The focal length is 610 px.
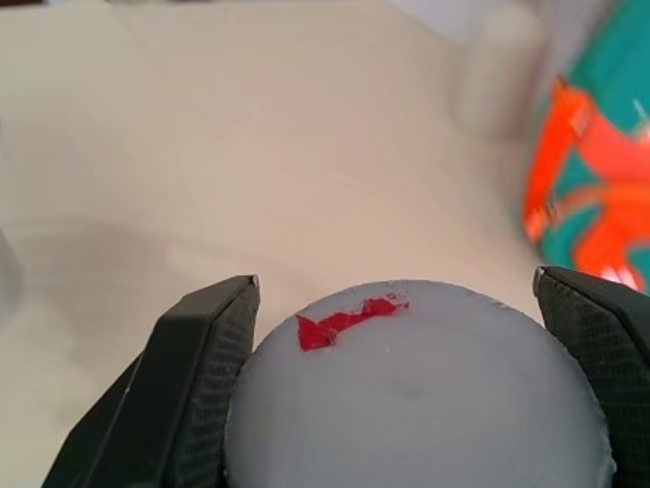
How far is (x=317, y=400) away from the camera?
76 millimetres

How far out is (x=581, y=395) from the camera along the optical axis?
0.253 feet

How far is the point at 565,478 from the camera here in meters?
0.067

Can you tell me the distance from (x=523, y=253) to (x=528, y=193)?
1.75 inches

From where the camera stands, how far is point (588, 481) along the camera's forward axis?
0.222 feet

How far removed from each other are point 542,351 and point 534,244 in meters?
0.377

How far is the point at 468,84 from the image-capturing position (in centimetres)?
58.4

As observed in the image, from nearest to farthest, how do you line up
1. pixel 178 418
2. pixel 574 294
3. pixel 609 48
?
pixel 178 418, pixel 574 294, pixel 609 48

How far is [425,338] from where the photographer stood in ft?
0.272

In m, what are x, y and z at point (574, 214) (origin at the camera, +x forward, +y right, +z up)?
(0.403, 0.169, 0.020)

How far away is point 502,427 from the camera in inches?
2.80

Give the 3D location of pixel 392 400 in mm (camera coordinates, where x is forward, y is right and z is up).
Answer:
(75, 8, -19)

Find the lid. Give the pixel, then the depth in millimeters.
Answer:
(415, 439), 71 millimeters

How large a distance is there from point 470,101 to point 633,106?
0.225 meters

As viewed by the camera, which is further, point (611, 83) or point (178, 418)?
point (611, 83)

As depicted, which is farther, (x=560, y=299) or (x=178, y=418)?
(x=560, y=299)

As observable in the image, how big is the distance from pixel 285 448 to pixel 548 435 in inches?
1.23

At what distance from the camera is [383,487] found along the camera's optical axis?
67 millimetres
